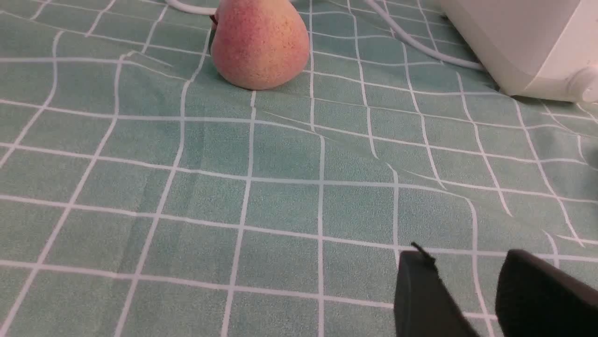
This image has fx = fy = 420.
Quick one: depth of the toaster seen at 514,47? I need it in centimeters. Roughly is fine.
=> 38 cm
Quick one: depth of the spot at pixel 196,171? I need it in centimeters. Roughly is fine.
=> 26 cm
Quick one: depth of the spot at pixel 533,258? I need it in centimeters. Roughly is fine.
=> 11 cm
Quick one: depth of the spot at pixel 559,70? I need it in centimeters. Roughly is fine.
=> 37 cm
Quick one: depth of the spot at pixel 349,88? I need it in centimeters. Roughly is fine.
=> 37 cm
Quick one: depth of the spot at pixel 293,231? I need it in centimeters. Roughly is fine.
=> 25 cm
